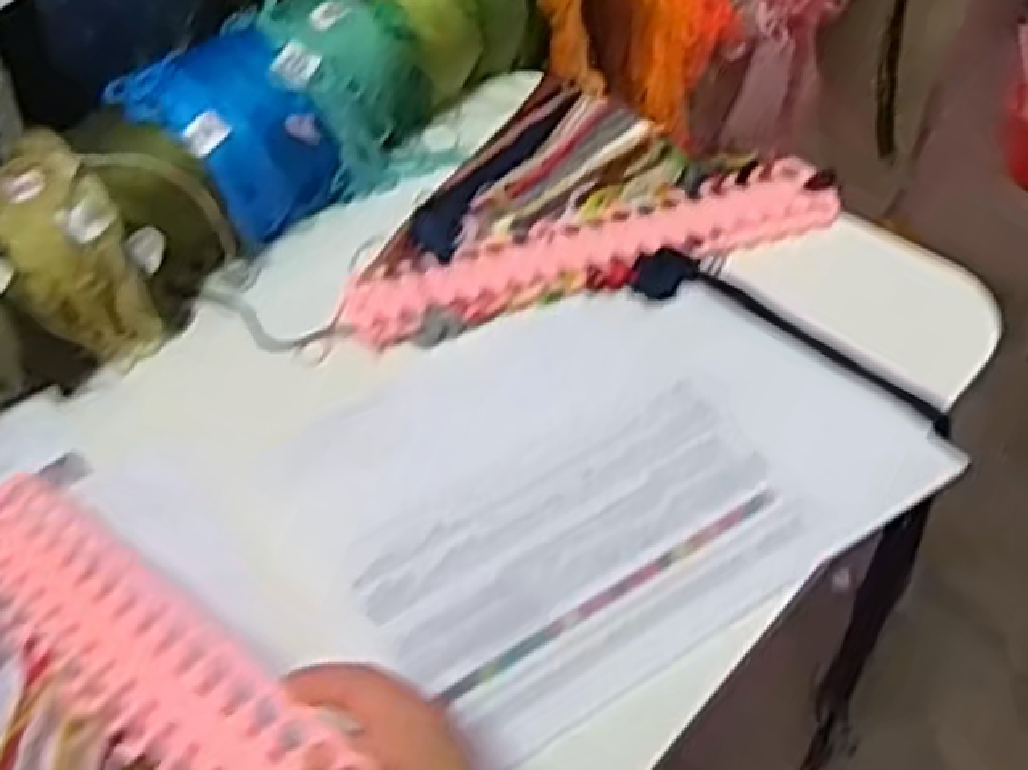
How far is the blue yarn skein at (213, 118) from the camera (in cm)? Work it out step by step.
Endpoints: (168, 56), (286, 231)
Real size ≈ 12.9 cm
Size in the image = sqrt((286 - 168)^2 + (231 - 56)^2) = 211 px
Focal length ≈ 1180 px
Distance = focal length * real size / size in the image = 1180 * 12.9 / 211 = 72.1 cm
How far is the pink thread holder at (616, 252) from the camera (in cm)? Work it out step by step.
Endpoints: (335, 318), (834, 188)
Real size ≈ 30.4 cm
Size in the image = sqrt((834 - 335)^2 + (318 - 188)^2) = 516 px
Distance = focal length * real size / size in the image = 1180 * 30.4 / 516 = 69.5 cm
